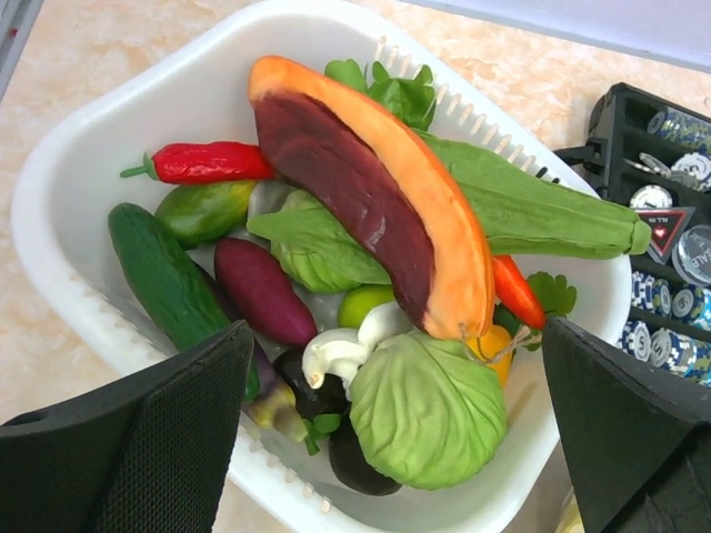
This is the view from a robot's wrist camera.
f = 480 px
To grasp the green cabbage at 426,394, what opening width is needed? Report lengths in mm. Just about 91 mm.
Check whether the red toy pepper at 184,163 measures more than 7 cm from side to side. No
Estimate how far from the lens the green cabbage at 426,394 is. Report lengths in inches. Somewhere near 10.6 in.
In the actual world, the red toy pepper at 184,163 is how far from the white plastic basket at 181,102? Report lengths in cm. Somewhere around 4.2 cm.
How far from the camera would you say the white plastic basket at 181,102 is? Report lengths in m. Maybe 0.332 m.
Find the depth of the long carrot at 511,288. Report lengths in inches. About 14.9 in.
